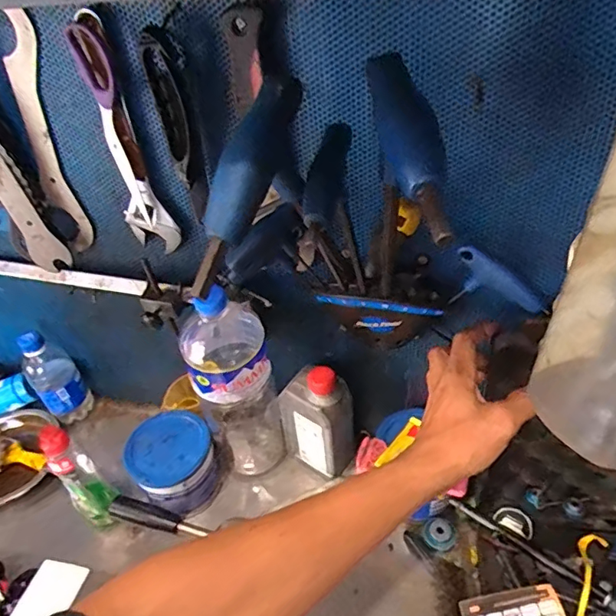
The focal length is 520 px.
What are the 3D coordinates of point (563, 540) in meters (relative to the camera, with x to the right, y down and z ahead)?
(0.273, 0.248, 0.559)

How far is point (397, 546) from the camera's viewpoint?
0.618 meters

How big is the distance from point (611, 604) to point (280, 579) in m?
0.349

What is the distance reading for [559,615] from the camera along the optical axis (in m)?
0.482

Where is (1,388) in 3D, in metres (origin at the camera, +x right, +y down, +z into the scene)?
(-0.460, 0.120, 0.786)

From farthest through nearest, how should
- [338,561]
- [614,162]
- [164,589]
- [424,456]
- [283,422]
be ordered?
[283,422] → [424,456] → [338,561] → [164,589] → [614,162]

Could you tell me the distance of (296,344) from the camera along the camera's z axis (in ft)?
2.096

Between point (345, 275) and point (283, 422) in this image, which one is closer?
point (345, 275)

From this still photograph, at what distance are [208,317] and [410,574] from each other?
0.372 meters

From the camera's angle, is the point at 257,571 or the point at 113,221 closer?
the point at 257,571

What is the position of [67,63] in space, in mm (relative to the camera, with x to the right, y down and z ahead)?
(-224, -228, 487)

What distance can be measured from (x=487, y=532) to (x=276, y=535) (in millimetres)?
311

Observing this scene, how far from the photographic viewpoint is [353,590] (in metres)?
0.588

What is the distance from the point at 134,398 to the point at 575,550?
624 mm

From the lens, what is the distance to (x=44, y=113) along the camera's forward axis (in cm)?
52.4

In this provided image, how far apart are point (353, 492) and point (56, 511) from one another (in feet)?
1.676

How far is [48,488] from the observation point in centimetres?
71.9

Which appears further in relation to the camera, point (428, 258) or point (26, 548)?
point (26, 548)

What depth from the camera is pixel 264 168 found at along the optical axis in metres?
0.307

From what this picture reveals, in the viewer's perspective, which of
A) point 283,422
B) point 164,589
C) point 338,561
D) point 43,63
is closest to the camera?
point 164,589

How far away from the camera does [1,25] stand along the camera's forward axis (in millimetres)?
468

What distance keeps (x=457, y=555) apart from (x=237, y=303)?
381 millimetres

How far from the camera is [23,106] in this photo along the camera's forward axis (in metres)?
0.522
